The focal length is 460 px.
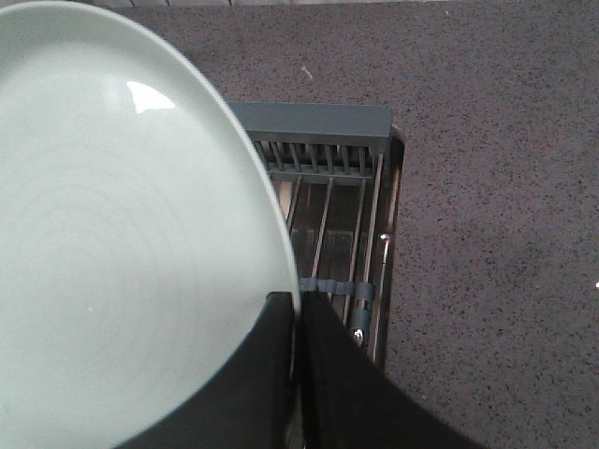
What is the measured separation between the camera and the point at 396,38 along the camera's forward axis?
1.588ft

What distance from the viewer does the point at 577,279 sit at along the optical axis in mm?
324

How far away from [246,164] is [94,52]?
0.203 feet

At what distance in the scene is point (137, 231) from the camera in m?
0.147

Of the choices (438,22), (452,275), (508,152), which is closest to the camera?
(452,275)

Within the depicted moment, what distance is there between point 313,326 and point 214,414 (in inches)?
1.34

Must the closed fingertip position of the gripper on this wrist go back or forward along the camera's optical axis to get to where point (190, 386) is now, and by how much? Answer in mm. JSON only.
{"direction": "forward", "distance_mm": 23}

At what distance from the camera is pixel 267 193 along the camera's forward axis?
134 mm

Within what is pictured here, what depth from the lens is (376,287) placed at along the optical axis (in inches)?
13.96

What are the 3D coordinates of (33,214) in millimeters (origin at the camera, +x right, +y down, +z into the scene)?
(-90, 2, 159)

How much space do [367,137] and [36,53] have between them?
12.03 inches

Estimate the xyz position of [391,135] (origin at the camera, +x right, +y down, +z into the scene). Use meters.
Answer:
(0.084, -0.068, 0.421)

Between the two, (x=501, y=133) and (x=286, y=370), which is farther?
(x=501, y=133)

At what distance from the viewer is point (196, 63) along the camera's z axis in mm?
519

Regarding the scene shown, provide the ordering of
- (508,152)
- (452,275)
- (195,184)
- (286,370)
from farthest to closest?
(508,152), (452,275), (195,184), (286,370)

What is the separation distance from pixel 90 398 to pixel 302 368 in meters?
0.087

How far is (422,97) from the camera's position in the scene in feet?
1.430

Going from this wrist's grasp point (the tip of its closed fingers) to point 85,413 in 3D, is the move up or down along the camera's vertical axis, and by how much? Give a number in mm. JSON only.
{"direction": "down", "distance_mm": 35}

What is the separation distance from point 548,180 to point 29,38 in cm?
35.8

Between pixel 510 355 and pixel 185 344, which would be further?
pixel 510 355

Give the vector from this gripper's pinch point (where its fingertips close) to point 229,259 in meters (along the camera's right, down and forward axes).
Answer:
(-0.021, -0.015, 0.018)

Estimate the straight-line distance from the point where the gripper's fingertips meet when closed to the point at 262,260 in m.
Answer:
0.024

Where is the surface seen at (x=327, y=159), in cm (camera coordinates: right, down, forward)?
(2.8, -5.1, 46.8)

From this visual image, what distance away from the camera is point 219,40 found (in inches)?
20.92

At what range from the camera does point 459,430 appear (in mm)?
288

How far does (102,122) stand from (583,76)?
0.424m

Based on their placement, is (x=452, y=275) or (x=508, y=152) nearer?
(x=452, y=275)
